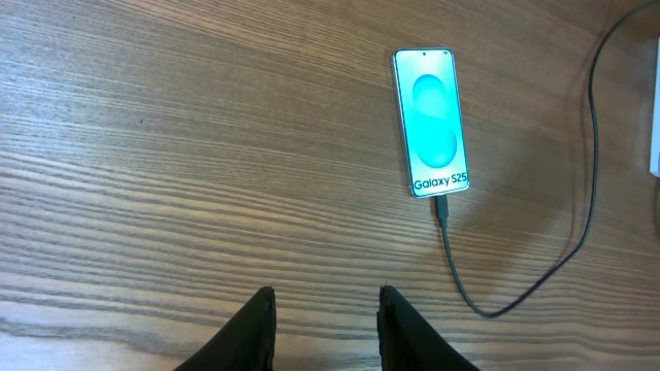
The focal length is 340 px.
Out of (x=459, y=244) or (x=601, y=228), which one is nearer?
(x=459, y=244)

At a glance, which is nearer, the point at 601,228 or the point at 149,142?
the point at 149,142

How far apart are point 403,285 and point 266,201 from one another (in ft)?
0.522

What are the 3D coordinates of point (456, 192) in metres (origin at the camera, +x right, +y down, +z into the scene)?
(0.132, 0.006, 0.352)

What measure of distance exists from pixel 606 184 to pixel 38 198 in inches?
23.85

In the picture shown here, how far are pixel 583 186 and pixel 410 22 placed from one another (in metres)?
0.304

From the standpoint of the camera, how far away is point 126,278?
0.811ft

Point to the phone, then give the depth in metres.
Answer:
(431,122), 0.332 metres

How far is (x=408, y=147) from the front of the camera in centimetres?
32.5

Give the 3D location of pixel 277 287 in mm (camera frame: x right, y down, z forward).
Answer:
(-45, 86, 286)

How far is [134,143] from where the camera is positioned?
25.0cm

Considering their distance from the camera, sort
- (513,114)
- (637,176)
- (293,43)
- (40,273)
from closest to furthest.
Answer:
(40,273), (293,43), (513,114), (637,176)

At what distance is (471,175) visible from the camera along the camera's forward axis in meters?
0.360

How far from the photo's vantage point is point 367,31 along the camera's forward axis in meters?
0.319

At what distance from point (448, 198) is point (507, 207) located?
3.32 inches

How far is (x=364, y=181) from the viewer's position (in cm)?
31.6

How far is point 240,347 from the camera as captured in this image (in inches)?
2.40

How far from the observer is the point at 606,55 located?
0.442 metres
